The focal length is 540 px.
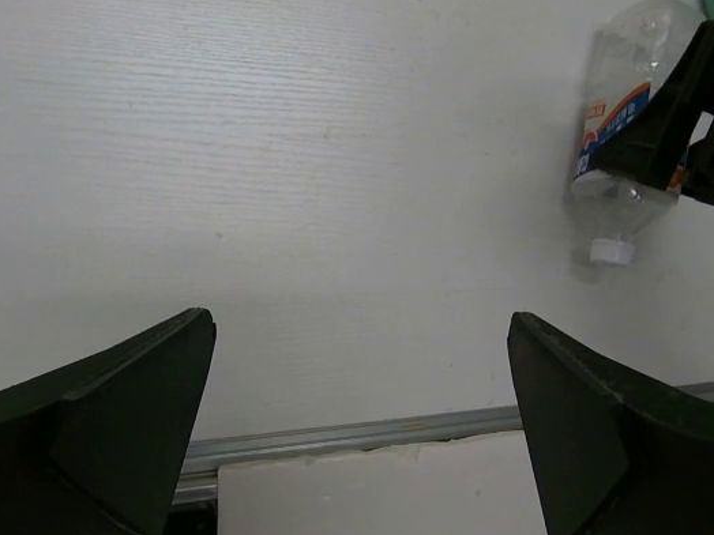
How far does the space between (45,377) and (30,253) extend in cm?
25.4

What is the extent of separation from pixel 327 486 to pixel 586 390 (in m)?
0.312

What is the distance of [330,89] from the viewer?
1.179 feet

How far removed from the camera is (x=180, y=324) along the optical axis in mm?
132

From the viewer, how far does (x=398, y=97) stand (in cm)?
37.4

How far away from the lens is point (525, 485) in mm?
422

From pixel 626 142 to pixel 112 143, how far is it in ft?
1.084

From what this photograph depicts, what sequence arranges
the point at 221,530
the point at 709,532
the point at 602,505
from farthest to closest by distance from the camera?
1. the point at 221,530
2. the point at 602,505
3. the point at 709,532

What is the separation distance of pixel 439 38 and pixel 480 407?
0.910 ft

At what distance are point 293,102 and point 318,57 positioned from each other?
0.035 meters

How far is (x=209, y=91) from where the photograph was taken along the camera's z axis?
13.23 inches

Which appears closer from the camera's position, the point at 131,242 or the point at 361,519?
the point at 131,242

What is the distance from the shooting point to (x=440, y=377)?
1.305 ft

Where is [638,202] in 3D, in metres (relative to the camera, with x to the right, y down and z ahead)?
(0.209, -0.048, 0.387)

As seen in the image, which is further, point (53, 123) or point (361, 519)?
point (361, 519)

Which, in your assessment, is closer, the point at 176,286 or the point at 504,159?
the point at 176,286

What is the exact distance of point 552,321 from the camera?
426 millimetres

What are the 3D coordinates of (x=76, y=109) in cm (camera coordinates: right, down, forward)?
(-16.3, -9.2, 31.5)

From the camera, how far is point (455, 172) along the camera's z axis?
1.285 feet

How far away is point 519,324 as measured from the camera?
0.457 feet

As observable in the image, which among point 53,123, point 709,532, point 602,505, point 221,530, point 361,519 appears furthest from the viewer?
point 361,519

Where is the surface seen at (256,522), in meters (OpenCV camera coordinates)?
(-0.066, 0.169, 0.357)

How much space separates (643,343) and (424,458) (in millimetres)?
224
